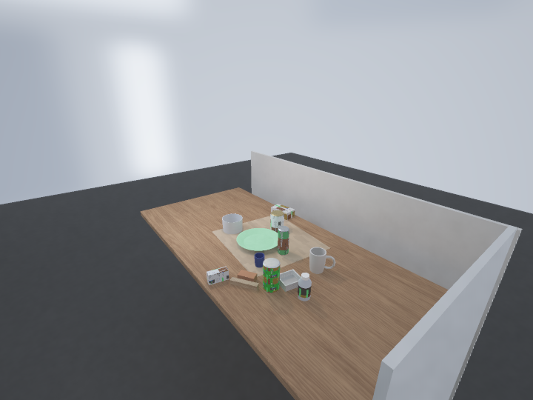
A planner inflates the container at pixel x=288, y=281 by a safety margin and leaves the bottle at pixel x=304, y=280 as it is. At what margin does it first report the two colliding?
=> around 3.0cm
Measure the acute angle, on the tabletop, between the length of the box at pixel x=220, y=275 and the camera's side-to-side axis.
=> around 27°
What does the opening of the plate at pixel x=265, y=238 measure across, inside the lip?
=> around 22.4cm
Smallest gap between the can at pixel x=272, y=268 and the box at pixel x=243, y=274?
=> around 3.9cm
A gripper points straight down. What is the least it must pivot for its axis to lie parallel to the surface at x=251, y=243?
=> around 90°
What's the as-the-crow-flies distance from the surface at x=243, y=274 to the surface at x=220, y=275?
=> around 9.3cm
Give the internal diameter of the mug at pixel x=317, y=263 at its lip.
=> around 6.1cm
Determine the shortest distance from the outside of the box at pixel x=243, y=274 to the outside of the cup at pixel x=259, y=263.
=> around 7.0cm
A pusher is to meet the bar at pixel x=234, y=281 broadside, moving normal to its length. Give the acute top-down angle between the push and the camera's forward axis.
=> around 19°
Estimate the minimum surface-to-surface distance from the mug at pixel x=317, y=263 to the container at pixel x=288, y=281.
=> around 7.7cm
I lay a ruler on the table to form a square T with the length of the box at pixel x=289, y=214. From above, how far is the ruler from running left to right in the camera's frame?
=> around 48°
